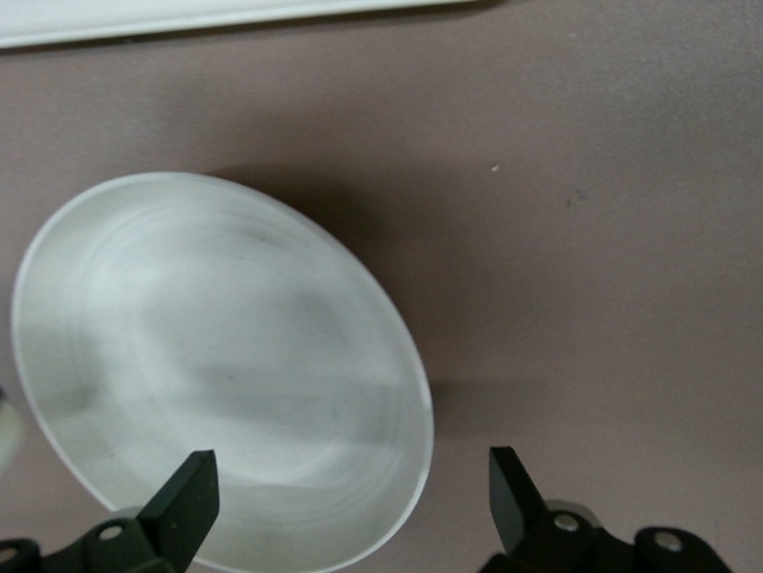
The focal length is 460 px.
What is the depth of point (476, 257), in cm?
17.7
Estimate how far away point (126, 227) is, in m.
0.194
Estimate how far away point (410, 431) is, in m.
0.191
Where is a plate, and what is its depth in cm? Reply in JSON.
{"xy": [192, 316], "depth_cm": 21.2}
